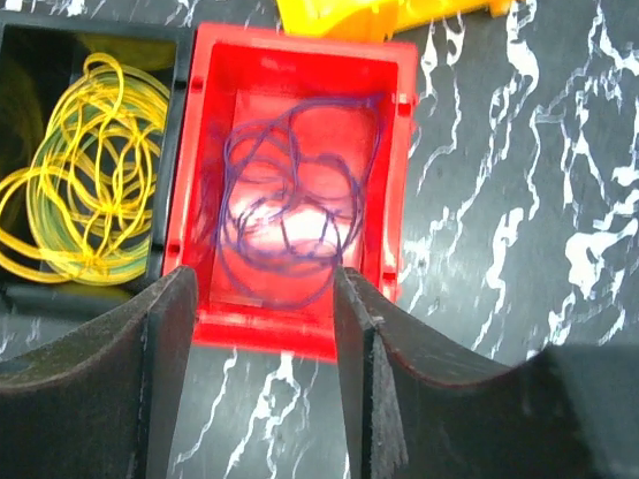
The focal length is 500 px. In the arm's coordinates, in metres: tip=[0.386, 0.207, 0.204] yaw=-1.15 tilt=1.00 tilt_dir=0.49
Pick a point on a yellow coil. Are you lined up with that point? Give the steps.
Yellow coil: pixel (88, 210)
Where the gripper would land, going straight down: (301, 277)
Gap right in the image ≈ -0.147 m
Gap up in the image ≈ 0.047 m
Image right, in the arm's axes = (cos(yaw), sin(yaw)) = (cos(-1.15), sin(-1.15)) = (0.408, -0.913)
Image up, in the arm's axes = (-sin(yaw), cos(yaw)) = (0.913, 0.408)
Move = gap right × image right + gap up × image up = -0.147 × (0.408, -0.913) + 0.047 × (0.913, 0.408) = (-0.017, 0.153) m
Target = tip + move = (0.386, 0.207) + (-0.017, 0.153) = (0.369, 0.360) m
Distance to move = √((-0.017)² + 0.153²) = 0.154 m
Lined up (within 0.02 m)? 0.154 ≥ 0.02, so no
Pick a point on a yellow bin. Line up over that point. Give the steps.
Yellow bin: pixel (342, 5)
Where the gripper would land, going straight down: (301, 277)
Gap right in the image ≈ 0.030 m
Gap up in the image ≈ 0.150 m
Image right, in the arm's axes = (cos(yaw), sin(yaw)) = (cos(-1.15), sin(-1.15)) = (0.408, -0.913)
Image up, in the arm's axes = (-sin(yaw), cos(yaw)) = (0.913, 0.408)
Move = gap right × image right + gap up × image up = 0.030 × (0.408, -0.913) + 0.150 × (0.913, 0.408) = (0.149, 0.034) m
Target = tip + move = (0.386, 0.207) + (0.149, 0.034) = (0.535, 0.241) m
Distance to move = √(0.149² + 0.034²) = 0.153 m
Already lined up (within 0.02 m)? 0.153 ≥ 0.02, so no
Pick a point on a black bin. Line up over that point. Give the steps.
Black bin: pixel (37, 51)
Where the gripper would land, going straight down: (301, 277)
Gap right in the image ≈ -0.158 m
Gap up in the image ≈ 0.140 m
Image right, in the arm's axes = (cos(yaw), sin(yaw)) = (cos(-1.15), sin(-1.15)) = (0.408, -0.913)
Image up, in the arm's axes = (-sin(yaw), cos(yaw)) = (0.913, 0.408)
Move = gap right × image right + gap up × image up = -0.158 × (0.408, -0.913) + 0.140 × (0.913, 0.408) = (0.063, 0.201) m
Target = tip + move = (0.386, 0.207) + (0.063, 0.201) = (0.449, 0.408) m
Distance to move = √(0.063² + 0.201²) = 0.211 m
Already lined up (within 0.02 m)? 0.211 ≥ 0.02, so no
